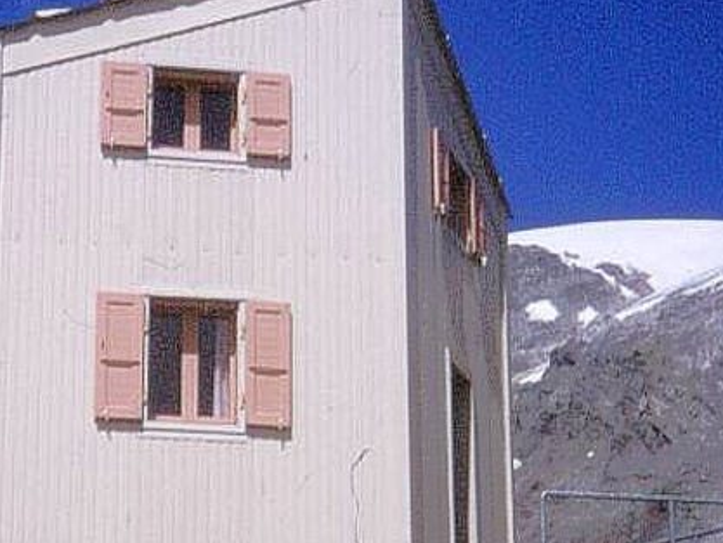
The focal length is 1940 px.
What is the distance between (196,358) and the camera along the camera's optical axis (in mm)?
21157

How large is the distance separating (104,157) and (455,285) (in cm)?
505

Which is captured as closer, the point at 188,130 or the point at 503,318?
the point at 188,130

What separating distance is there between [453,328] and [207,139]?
3999 mm

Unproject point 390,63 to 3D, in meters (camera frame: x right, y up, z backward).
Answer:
(0.33, 2.36, -22.17)

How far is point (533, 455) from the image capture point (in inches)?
3141

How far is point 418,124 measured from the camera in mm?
22858

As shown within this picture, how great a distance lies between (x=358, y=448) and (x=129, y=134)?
433 cm

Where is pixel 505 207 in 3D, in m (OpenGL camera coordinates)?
(2.10, 0.93, -28.56)

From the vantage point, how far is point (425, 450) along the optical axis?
21627 mm

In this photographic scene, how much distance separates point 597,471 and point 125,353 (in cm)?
5758

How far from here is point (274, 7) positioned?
22.3 metres

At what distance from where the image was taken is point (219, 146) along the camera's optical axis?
2209 cm

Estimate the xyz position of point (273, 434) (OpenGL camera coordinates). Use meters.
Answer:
(-0.94, -1.74, -20.64)

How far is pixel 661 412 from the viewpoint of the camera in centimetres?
7810

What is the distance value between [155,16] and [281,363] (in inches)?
172

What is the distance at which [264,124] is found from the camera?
21.7 meters

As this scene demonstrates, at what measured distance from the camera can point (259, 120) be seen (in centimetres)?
2169

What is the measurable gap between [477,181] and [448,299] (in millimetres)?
2983
